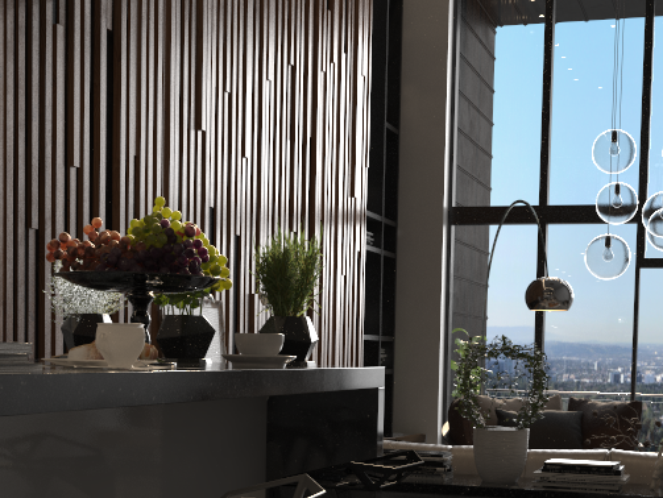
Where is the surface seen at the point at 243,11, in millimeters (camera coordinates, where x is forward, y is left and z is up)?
(6882, 497, 1330)

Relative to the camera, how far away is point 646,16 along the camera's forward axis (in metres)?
10.2

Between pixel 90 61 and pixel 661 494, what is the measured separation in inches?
122

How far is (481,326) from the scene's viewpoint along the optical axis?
10.5m

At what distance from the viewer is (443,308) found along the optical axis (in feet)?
34.2

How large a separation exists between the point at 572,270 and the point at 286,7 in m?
4.01

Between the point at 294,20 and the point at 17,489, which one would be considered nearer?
the point at 17,489

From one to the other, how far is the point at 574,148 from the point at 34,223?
652cm

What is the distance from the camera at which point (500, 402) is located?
871 cm

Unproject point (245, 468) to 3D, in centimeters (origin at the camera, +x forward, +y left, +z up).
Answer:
(279, 21, -53)

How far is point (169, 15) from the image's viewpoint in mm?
6025

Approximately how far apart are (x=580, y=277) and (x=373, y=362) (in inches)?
78.6

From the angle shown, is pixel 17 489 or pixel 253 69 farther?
pixel 253 69

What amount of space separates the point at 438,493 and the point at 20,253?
1.93 meters

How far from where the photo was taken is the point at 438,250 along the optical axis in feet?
34.1

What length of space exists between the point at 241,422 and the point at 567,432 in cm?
595

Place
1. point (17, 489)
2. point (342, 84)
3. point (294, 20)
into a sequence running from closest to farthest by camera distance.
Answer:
point (17, 489)
point (294, 20)
point (342, 84)

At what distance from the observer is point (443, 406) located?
10415 mm

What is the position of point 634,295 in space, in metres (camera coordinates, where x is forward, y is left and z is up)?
(9.96, -2.62, -0.40)

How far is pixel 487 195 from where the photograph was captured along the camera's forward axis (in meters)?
10.6

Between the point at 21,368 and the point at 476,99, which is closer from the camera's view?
the point at 21,368

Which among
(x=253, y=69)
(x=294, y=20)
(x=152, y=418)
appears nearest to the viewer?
(x=152, y=418)

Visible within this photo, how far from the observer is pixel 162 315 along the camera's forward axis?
5.78 metres
